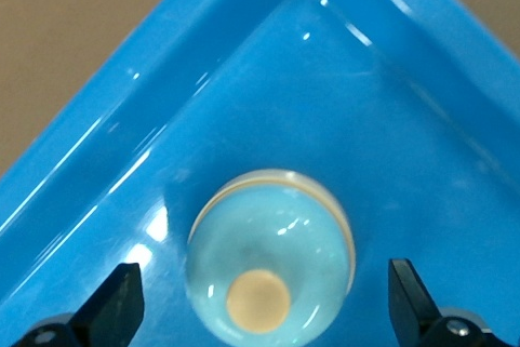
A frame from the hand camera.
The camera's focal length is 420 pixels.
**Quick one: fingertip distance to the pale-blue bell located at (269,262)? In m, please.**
0.031 m

